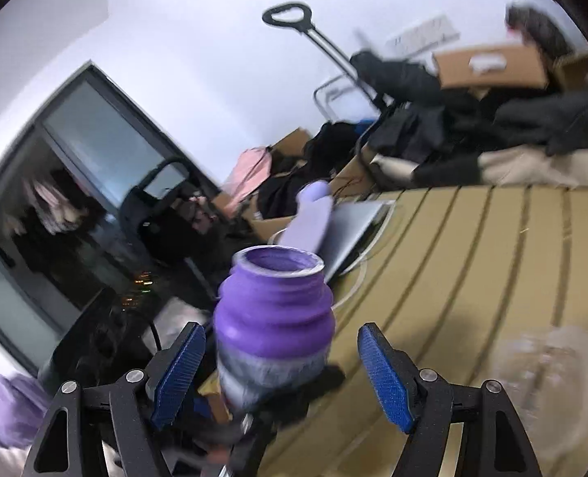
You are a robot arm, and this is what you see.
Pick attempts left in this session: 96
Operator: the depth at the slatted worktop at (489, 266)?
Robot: about 19.3 centimetres
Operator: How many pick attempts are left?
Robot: 96 attempts
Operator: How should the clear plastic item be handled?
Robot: Gently, to avoid crushing it
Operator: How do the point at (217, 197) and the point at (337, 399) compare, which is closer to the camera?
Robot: the point at (337, 399)
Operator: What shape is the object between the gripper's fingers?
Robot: Roughly cylindrical
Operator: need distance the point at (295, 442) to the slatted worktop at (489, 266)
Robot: about 26.8 centimetres
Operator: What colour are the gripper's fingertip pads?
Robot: The fingertip pads are blue.
